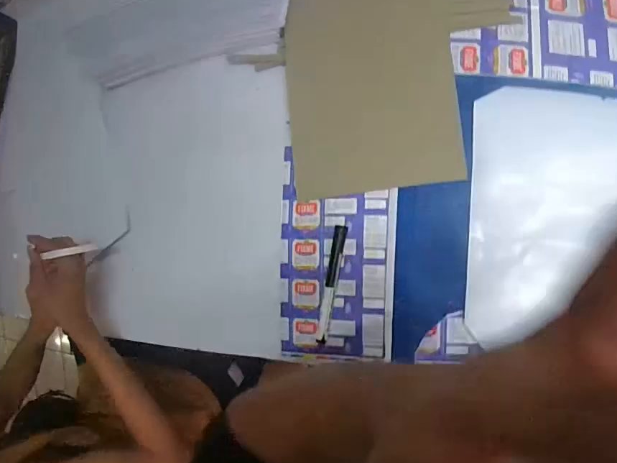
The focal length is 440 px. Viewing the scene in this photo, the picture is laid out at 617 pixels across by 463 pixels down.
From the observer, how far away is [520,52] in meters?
0.463

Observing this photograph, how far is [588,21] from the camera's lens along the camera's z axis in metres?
0.432

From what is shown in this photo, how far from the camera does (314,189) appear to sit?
54.7cm

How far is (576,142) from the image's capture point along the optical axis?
16.96 inches

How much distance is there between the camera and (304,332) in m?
0.545

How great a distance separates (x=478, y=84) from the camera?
0.479 m
